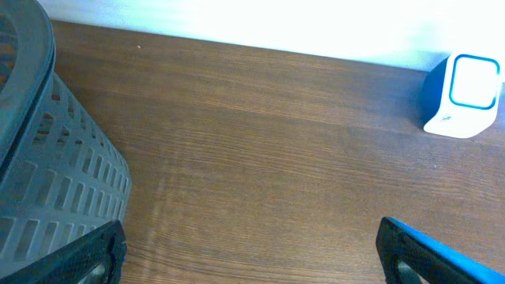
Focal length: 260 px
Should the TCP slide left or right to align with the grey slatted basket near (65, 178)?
left
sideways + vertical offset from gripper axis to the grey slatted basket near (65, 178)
left 6.4 inches, then down 2.1 inches
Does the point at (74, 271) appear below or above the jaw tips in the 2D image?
below
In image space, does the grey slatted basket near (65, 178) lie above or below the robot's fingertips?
above
